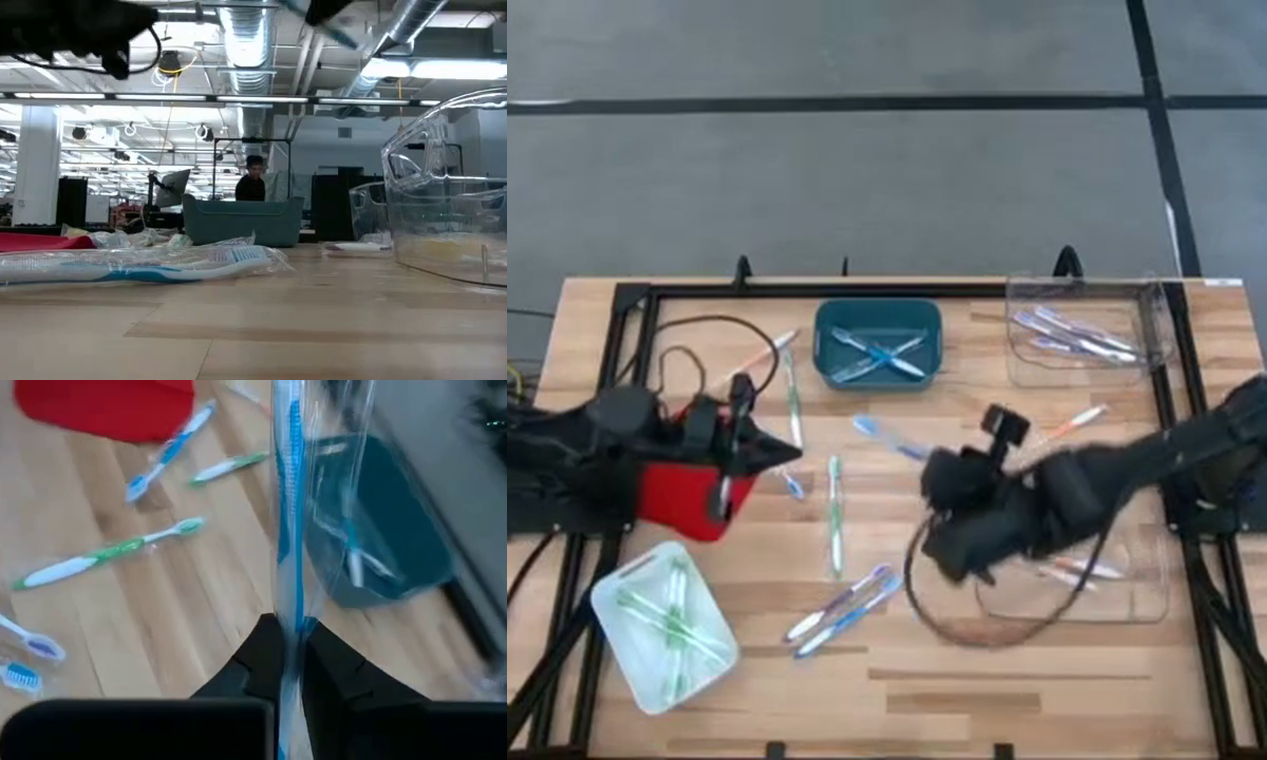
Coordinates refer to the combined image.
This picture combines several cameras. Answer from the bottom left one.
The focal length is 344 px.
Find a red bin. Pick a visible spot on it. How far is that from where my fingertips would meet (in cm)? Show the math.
Where the fingertips would meet: at (289, 629), depth ~ 10.9 cm
Red bin: at (109, 406), depth ~ 39.5 cm
Forward = object depth - fingertip depth = 39.5 - 10.9 = 28.6 cm
Right of the fingertips ~ -18.2 cm
Down from the fingertips ~ -21.0 cm
Straight-line distance = sqrt(forward**2 + right**2 + down**2) = sqrt(28.6**2 + (-18.2)**2 + (-21.0)**2) = 39.9 cm
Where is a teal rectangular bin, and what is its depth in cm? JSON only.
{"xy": [395, 538], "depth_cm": 45.3}
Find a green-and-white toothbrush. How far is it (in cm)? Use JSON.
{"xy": [109, 555], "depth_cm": 33.6}
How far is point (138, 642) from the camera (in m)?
0.318
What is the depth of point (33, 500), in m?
0.329
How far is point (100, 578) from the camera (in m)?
0.326
